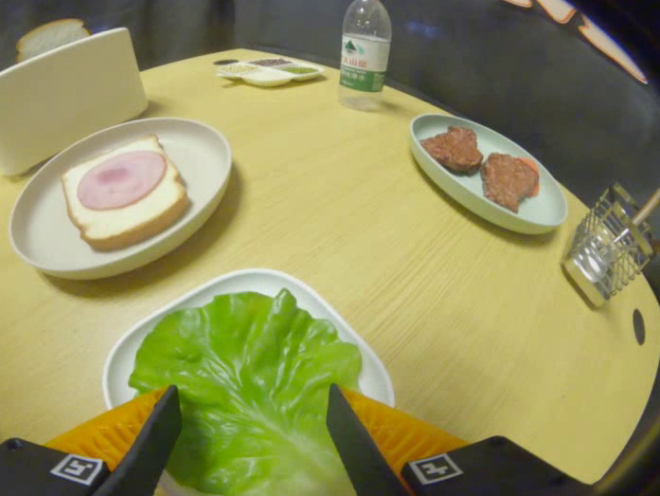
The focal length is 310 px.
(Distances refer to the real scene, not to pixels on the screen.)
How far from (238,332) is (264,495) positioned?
0.102 meters

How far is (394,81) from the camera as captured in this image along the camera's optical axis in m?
0.567

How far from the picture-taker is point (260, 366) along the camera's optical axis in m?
0.145

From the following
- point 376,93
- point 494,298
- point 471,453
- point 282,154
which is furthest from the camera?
point 376,93

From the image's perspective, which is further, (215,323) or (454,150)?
(454,150)

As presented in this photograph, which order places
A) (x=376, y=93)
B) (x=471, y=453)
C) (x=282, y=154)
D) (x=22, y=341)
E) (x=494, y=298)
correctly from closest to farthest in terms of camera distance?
(x=471, y=453), (x=22, y=341), (x=494, y=298), (x=282, y=154), (x=376, y=93)

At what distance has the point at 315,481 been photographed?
0.108m

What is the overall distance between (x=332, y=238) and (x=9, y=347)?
0.905 ft

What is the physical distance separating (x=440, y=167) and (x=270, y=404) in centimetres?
25.5

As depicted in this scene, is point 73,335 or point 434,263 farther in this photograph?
point 434,263

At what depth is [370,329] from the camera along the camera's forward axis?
19.5cm

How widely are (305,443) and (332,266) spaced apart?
13.6cm

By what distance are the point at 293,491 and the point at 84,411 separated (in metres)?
0.135

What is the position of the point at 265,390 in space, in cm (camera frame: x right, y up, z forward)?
(-3.0, -8.1, 13.7)

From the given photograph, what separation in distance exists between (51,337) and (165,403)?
0.423ft

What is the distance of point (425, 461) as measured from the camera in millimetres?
68

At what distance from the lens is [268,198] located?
258 millimetres

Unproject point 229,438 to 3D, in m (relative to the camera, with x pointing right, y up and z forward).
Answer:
(-0.044, -0.105, 0.116)

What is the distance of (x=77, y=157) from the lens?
227mm

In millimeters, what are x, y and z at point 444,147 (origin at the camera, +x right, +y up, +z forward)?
(134, 130, 320)

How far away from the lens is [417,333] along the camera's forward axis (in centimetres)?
19.7

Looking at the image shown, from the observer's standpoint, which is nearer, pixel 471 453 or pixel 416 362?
pixel 471 453

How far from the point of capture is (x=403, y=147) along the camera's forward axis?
342 mm
